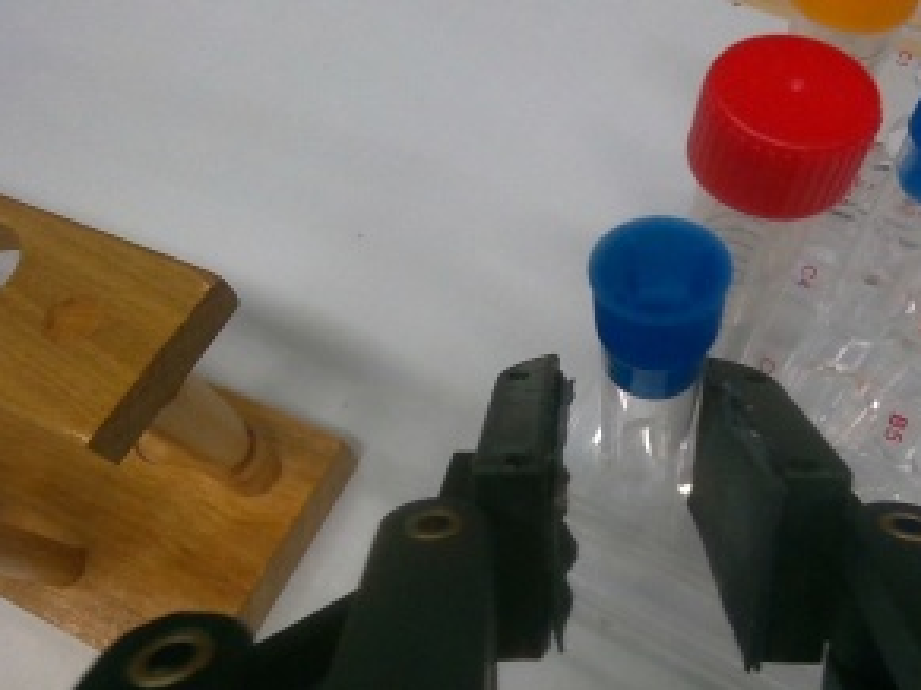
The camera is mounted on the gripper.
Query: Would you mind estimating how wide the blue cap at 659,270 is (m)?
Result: 0.012m
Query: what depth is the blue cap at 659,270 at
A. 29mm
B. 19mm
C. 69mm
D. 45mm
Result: C.
